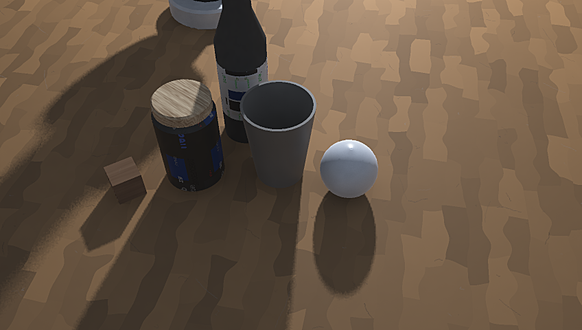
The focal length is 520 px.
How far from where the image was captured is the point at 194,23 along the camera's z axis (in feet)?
2.737

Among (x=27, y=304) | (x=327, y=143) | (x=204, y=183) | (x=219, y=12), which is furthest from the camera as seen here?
(x=219, y=12)

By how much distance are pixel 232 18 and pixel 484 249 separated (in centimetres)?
36.9

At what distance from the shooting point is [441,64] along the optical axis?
78.1cm

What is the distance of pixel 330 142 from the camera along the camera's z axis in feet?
2.206

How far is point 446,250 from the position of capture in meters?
0.563

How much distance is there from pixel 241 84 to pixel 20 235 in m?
0.299

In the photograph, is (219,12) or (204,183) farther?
(219,12)

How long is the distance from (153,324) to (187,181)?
0.542 feet

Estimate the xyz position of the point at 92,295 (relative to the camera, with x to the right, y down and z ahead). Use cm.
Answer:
(-20.2, 13.3, 52.9)

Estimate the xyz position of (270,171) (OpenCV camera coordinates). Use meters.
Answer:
(-0.023, 0.007, 0.596)

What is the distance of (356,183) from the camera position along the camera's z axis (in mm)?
569

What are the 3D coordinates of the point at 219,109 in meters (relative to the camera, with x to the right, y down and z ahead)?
(-0.099, -0.076, 0.715)

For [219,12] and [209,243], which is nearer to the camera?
[209,243]

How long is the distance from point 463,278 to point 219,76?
35.1 centimetres

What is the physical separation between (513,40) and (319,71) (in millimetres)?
319

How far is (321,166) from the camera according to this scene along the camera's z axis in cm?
58.9

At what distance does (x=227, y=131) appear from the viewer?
0.675 metres

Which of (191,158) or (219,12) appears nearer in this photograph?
(191,158)

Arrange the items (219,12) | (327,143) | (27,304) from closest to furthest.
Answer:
(27,304) < (327,143) < (219,12)

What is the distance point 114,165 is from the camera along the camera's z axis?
602 mm

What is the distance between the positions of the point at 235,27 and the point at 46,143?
0.308 metres

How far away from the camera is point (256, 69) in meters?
0.591
